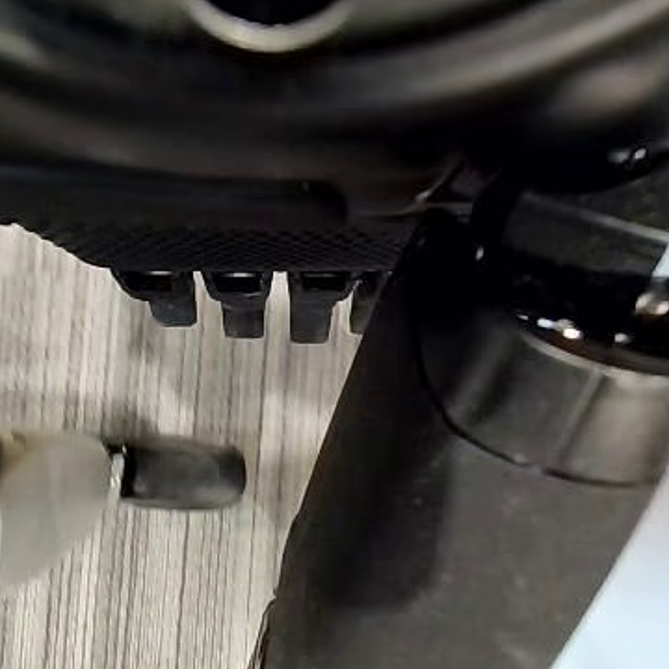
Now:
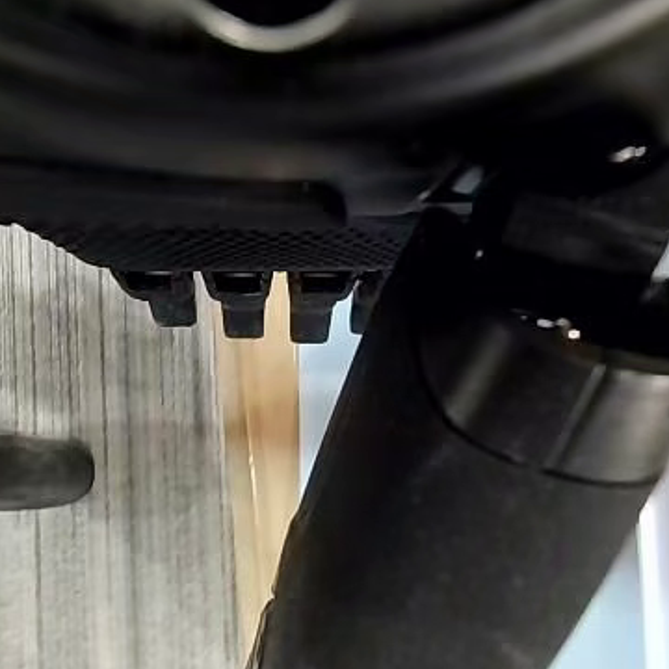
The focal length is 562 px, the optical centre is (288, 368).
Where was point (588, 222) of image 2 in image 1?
on the gripper
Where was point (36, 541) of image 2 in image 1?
[184, 543]
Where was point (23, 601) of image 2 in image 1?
[166, 601]
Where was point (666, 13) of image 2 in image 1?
on the gripper
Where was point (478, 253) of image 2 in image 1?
on the gripper
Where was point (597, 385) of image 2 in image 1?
on the gripper
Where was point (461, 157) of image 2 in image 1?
on the gripper
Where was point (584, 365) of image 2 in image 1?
on the gripper
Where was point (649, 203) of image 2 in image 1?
on the gripper
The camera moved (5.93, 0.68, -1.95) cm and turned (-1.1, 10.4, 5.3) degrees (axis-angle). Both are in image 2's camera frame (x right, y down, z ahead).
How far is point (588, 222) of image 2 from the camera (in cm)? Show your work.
Match in image 1: it moves with the camera, so can't triangulate
Depth ≈ 6.5 cm
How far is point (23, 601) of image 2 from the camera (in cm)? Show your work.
Match in image 1: (166, 601)
Lens distortion: small
With the camera's turn undone = (166, 601) rotated by (1.1, -10.4, -5.3) degrees = (78, 616)
Shift in x = 78 − 23 = 55 px
Pixels from centre = 78 − 288 = -210 px
Depth = (focal length × move right − pixels from centre × move ahead) ÷ shift = (562 × 5.93 − (-210) × (-1.95)) ÷ 55 = (3332.66 − 409.5) ÷ 55 = 2923.16 ÷ 55 = 53.1 cm
